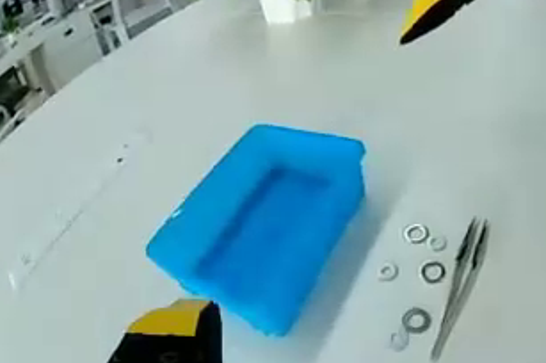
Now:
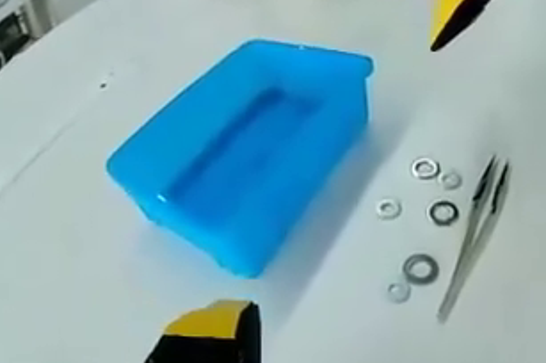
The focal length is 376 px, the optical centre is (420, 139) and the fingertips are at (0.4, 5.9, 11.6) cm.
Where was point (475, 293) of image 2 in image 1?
[462, 336]
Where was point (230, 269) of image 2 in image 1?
[262, 331]
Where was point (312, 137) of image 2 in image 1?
[317, 218]
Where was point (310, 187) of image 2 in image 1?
[319, 260]
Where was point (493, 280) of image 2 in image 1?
[475, 325]
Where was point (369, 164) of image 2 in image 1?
[368, 234]
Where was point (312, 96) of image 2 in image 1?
[314, 176]
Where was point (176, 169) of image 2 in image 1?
[203, 248]
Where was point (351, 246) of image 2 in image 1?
[358, 305]
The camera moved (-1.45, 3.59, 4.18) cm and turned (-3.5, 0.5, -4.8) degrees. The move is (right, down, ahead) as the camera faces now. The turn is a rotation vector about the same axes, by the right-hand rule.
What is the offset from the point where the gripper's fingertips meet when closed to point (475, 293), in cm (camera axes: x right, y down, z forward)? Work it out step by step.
Match in image 1: (462, 336)
Lens distortion: large, but it mostly cancels out here
Without the rotation = (462, 336) rotated by (3.5, -0.5, 4.8) degrees = (442, 310)
Shift in x = 442 - 475 = -33 px
Pixels from centre = 442 - 420 = 22 px
Depth = (focal length × move right - pixels from centre × move ahead) / shift = (376 × (-1.45) - 22 × 4.18) / (-33) = (-545.2 - 91.96) / (-33) = -637.16 / (-33) = 19.3 cm
Right of the camera ≈ 3.1 cm
Down from the camera ≈ 8.5 cm
Offset = (right, down, depth) - fingertips = (3.1, 8.5, 19.3) - (0.4, 5.9, 11.6) = (2.7, 2.6, 7.7) cm
Between the fingers? no
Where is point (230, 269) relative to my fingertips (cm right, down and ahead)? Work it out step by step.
Match in image 1: (262, 331)
Lens distortion: too large to triangulate
Depth by eye ≈ 17.9 cm
Right of the camera ≈ -10.4 cm
Down from the camera ≈ 7.2 cm
Offset = (right, down, depth) - fingertips = (-10.4, 7.2, 17.9) - (0.4, 5.9, 11.6) = (-10.8, 1.3, 6.3) cm
Between the fingers? no
